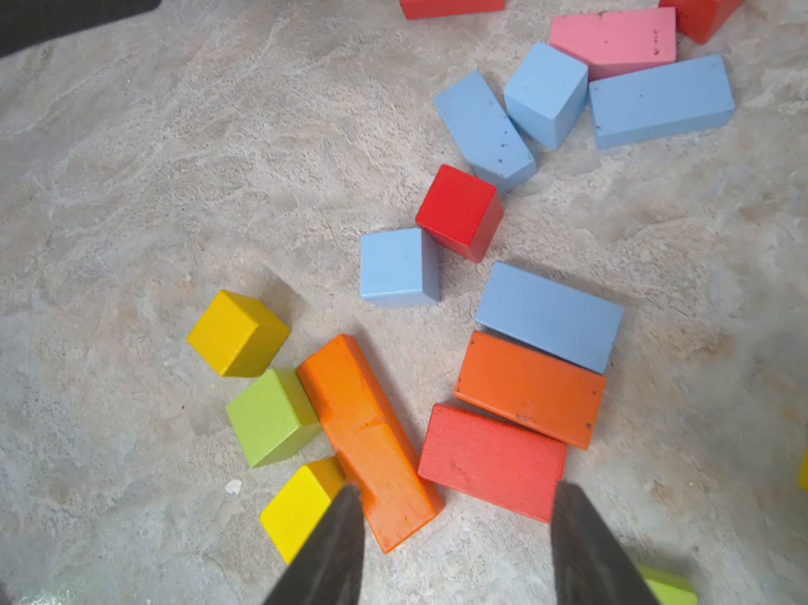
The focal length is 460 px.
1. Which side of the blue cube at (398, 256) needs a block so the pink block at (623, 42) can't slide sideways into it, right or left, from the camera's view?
Right
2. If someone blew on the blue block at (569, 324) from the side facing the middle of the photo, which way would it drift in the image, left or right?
Right
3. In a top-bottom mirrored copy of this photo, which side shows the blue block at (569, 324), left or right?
Right
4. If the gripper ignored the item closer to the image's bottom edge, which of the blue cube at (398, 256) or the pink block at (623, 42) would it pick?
The pink block
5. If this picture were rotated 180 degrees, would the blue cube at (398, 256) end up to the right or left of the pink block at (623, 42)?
Right
